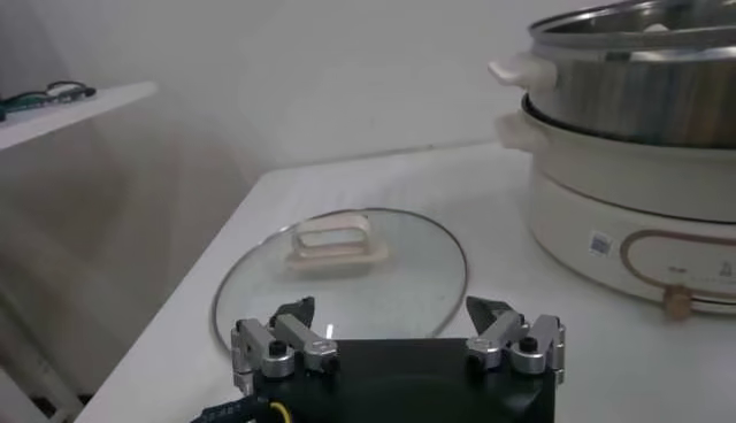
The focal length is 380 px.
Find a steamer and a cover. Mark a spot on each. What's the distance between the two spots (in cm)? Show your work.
Steamer: at (631, 150), depth ≈ 27.0 cm
Cover: at (345, 276), depth ≈ 42.8 cm
Difference across the image ≈ 24.7 cm
Depth difference = 42.8 − 27.0 = 15.8 cm
Straight-line distance = √(difference across the image² + depth difference²) = √(24.7² + 15.8²) = 29.3 cm
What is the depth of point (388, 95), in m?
0.686
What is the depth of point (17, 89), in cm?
72.5
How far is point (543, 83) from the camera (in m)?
0.317
